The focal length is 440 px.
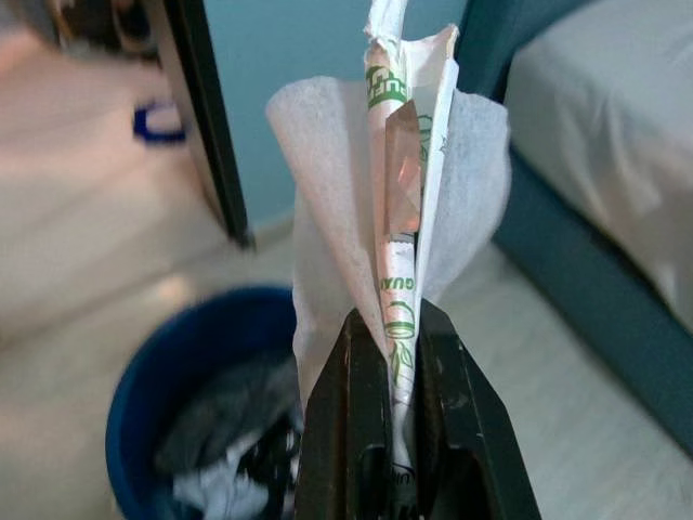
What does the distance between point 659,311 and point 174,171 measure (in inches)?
35.74

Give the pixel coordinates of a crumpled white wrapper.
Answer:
(402, 216)

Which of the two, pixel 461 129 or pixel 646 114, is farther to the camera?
pixel 646 114

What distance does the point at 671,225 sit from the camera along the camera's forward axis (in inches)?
21.30

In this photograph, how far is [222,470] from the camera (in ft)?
1.656

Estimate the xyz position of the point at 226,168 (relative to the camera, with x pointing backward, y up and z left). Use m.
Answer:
(-0.673, 0.133, 0.186)

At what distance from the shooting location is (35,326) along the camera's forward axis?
77.6cm

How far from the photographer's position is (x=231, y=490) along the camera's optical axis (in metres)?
0.506

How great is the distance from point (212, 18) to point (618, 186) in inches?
21.53

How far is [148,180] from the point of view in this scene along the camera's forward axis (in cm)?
91.7

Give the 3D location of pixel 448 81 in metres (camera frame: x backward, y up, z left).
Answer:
(-0.093, 0.037, -0.021)

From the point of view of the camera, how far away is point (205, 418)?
0.499 metres

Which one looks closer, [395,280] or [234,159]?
[395,280]

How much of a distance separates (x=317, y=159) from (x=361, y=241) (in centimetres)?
2.3

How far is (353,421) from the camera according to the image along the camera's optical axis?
65mm

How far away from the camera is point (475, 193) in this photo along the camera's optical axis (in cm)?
10.2

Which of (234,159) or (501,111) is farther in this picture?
(234,159)

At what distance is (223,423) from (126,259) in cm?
47.2
